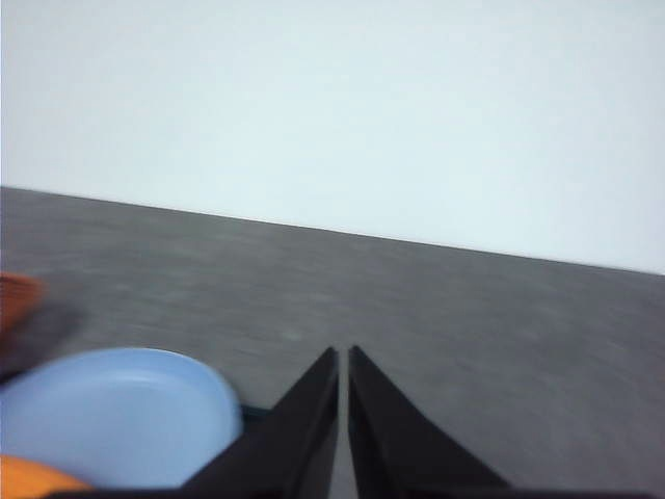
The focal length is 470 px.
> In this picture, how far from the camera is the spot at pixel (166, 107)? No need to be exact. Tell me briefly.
27 in.
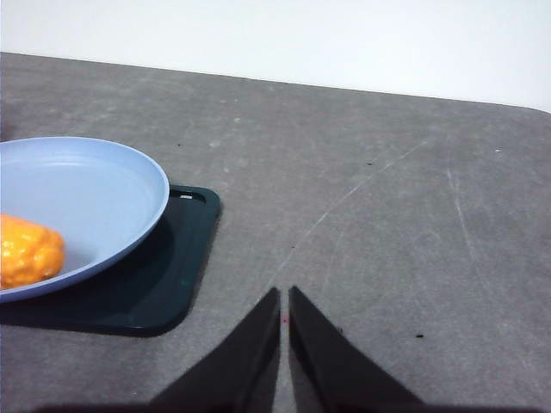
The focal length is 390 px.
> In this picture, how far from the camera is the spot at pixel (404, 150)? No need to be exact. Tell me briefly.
20 in.
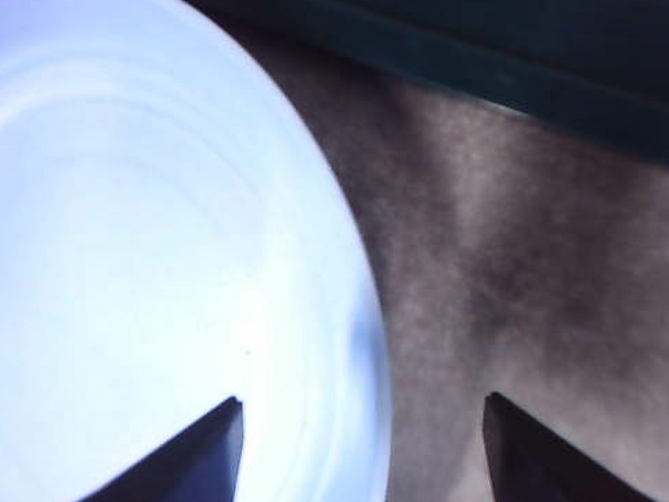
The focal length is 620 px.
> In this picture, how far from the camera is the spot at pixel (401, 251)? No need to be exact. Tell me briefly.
6 in.
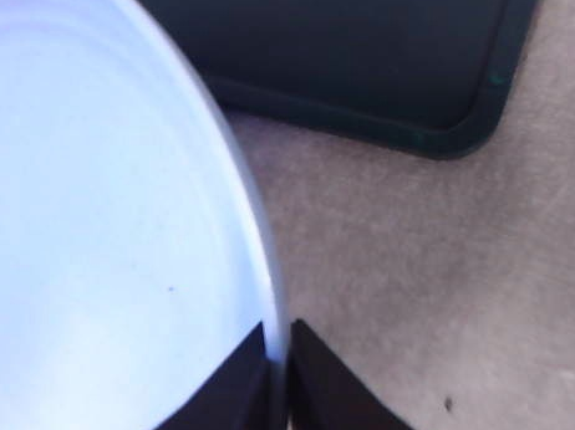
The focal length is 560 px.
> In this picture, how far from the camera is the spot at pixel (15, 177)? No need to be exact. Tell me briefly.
6 in.
